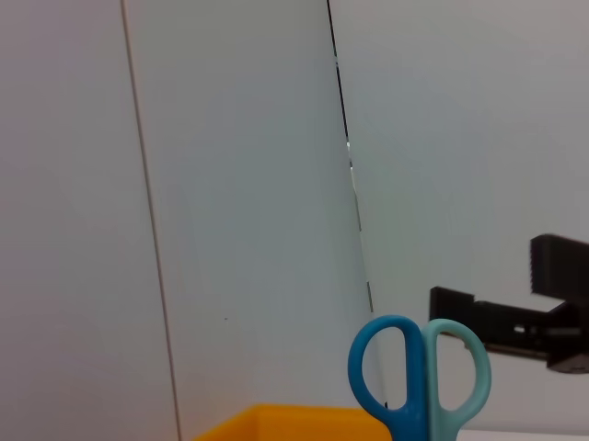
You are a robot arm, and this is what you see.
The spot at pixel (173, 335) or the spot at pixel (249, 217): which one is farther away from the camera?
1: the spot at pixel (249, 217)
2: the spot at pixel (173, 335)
1

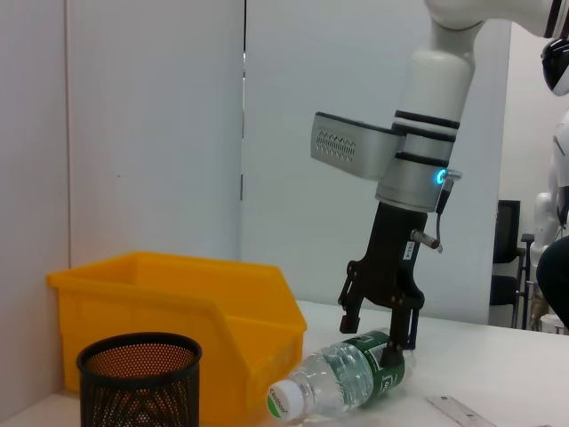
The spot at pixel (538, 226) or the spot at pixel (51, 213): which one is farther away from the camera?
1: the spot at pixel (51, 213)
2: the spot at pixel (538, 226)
2

